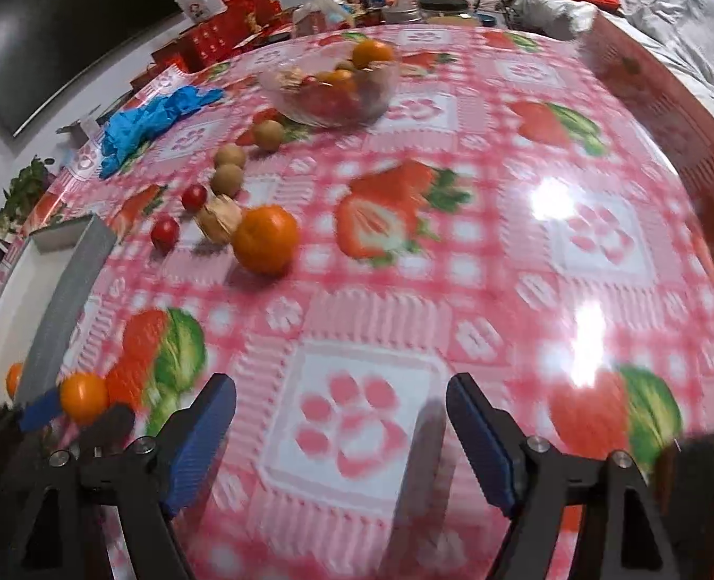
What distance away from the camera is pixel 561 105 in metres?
0.226

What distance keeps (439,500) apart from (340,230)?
0.149 meters

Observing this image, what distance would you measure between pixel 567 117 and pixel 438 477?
29.4 cm

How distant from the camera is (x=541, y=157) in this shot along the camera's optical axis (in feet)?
0.632

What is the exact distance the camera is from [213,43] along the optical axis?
147.7 cm

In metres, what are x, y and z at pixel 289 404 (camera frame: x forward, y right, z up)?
(0.140, -0.030, -0.052)

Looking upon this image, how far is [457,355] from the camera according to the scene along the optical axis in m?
0.138

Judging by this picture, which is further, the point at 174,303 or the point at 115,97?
the point at 115,97

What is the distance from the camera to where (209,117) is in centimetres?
33.8

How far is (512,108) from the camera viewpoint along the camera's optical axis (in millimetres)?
230

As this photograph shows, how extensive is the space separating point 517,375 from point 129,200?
0.371m

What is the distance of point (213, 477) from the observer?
126 millimetres

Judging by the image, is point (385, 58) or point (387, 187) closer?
point (387, 187)

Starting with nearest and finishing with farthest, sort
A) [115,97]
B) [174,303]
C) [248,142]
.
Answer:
[174,303] < [248,142] < [115,97]

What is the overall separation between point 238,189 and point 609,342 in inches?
9.94

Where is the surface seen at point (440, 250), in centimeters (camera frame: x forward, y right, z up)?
(16.8, 4.4, 2.1)

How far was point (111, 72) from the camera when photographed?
1.309 meters

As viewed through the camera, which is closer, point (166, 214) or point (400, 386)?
point (400, 386)

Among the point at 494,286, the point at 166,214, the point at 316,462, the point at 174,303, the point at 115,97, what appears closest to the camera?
the point at 316,462

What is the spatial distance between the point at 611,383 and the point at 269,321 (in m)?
0.175

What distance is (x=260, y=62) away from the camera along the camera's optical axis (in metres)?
0.421

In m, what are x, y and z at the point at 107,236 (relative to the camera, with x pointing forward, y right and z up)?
(0.232, -0.227, 0.050)

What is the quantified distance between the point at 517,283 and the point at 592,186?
0.108m
